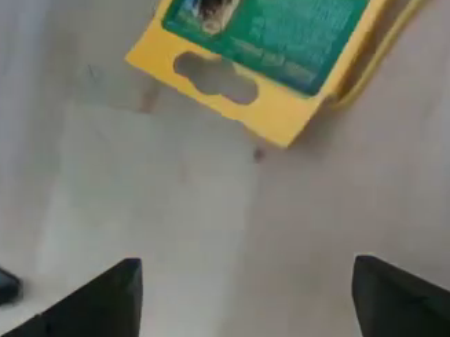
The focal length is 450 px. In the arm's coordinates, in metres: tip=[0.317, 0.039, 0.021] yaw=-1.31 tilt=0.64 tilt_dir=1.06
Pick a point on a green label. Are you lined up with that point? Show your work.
Green label: at (286, 32)
Spot straight below the gripper: (288, 263)
Gap right in the image ≈ 0.007 m
Gap up in the image ≈ 0.066 m
Image right, in the arm's axes = (cos(yaw), sin(yaw)) = (cos(-1.31), sin(-1.31)) = (0.258, -0.966)
Image up, in the arm's axes = (-sin(yaw), cos(yaw)) = (0.966, 0.258)
Move = gap right × image right + gap up × image up = 0.007 × (0.258, -0.966) + 0.066 × (0.966, 0.258) = (0.066, 0.010) m
Target = tip + move = (0.317, 0.039) + (0.066, 0.010) = (0.383, 0.049) m
Length of the move = √(0.066² + 0.010²) = 0.067 m
Lined up (within 0.02 m)? 0.067 ≥ 0.02, so no
